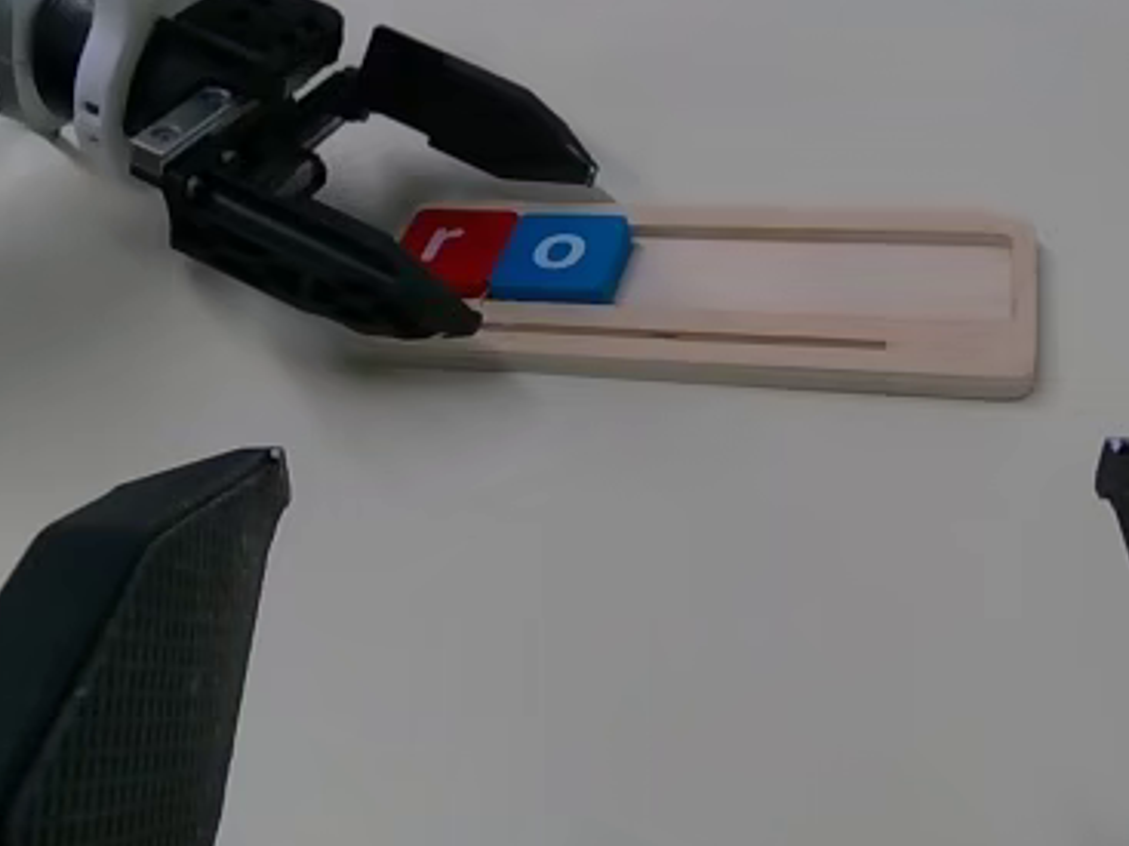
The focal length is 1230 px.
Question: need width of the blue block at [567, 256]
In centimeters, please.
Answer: Approx. 3 cm.

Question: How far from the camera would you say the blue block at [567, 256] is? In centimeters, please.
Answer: Approx. 30 cm.

